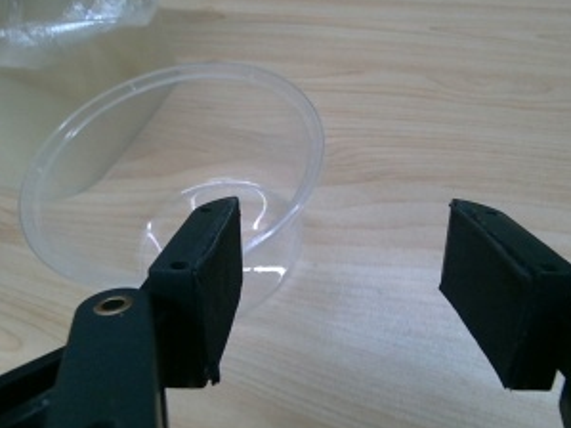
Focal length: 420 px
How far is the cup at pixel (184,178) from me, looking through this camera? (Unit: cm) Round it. 25 centimeters.
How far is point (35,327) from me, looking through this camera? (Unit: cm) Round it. 21 centimeters.
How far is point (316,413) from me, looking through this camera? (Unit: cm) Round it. 16 centimeters.
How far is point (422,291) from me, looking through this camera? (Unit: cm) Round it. 19 centimeters.
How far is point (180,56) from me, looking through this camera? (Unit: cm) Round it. 33 centimeters.
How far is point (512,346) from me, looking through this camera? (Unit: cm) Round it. 7 centimeters.
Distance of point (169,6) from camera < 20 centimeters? No.
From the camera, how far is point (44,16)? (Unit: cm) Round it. 19 centimeters.
